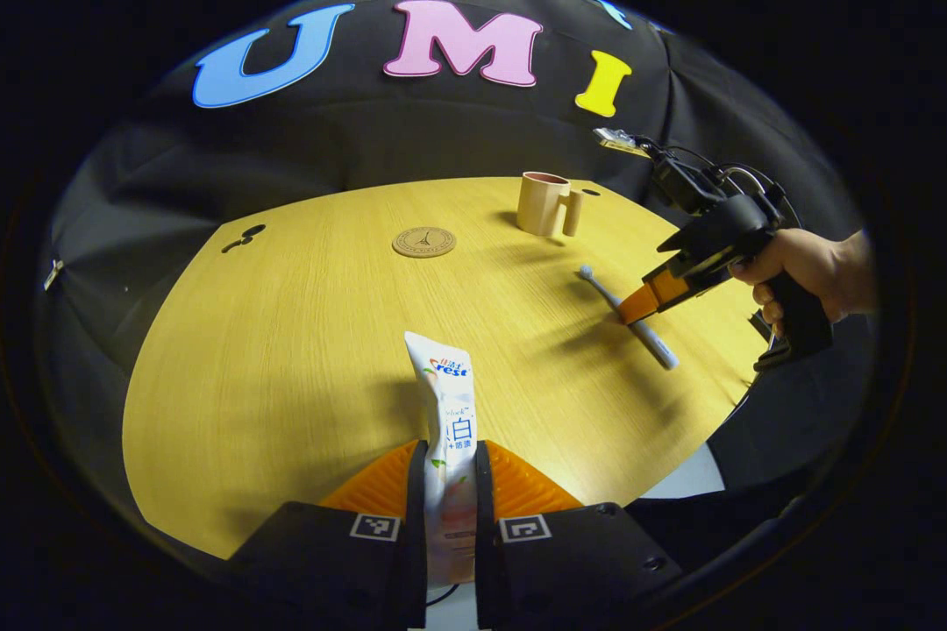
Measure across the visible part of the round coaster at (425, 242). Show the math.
Real size: about 8.9 cm
Edges: (393, 242), (455, 242)
Size in pixels = 455 - 393 = 62 px
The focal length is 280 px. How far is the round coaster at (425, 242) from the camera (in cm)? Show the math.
Distance from the camera = focal length * real size / size in pixels = 280 * 8.9 / 62 = 40.2 cm
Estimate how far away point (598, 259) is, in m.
0.38
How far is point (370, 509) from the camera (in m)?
0.07
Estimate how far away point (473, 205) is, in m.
0.49
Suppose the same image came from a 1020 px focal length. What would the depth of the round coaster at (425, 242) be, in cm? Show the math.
Distance from the camera = focal length * real size / size in pixels = 1020 * 8.9 / 62 = 146.4 cm
